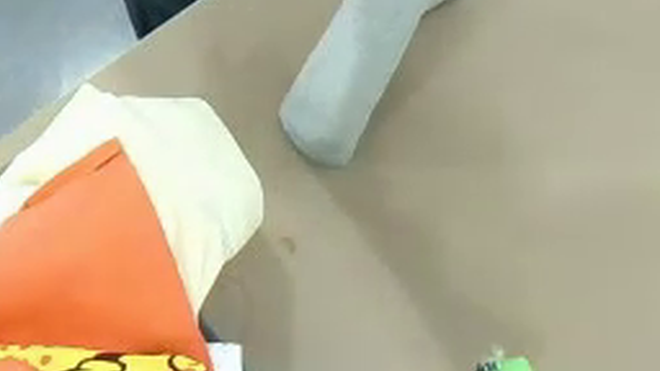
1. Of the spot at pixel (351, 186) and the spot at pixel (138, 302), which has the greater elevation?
The spot at pixel (138, 302)
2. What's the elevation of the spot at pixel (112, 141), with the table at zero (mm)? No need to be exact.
138 millimeters
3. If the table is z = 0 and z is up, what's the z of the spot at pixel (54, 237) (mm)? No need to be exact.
163 millimeters
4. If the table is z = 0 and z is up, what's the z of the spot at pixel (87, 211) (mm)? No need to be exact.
164 millimeters
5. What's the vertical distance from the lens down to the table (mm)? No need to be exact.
620 millimeters
